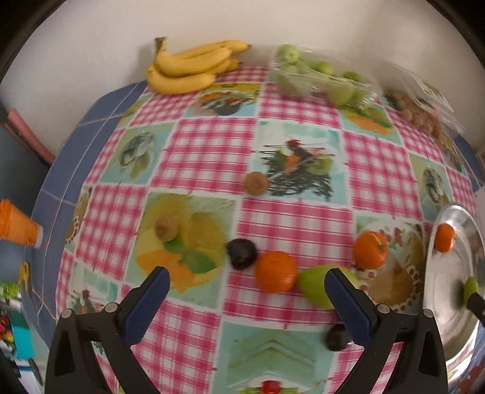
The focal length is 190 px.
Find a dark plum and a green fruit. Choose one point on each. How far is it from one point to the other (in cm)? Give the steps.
Dark plum: pixel (241, 253), depth ≈ 15.6 cm
Green fruit: pixel (315, 285), depth ≈ 13.3 cm
Offset across the image ≈ 6.3 cm
Depth offset = 15.6 − 13.3 = 2.3 cm
Distance = √(offset across the image² + depth offset²) = √(6.3² + 2.3²) = 6.7 cm
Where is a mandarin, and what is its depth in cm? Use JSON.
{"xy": [275, 272], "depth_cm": 14.0}
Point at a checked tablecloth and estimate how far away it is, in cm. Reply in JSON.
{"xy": [206, 145], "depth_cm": 23.0}
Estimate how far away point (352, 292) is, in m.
0.077
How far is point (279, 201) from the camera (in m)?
0.193
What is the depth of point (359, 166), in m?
0.200
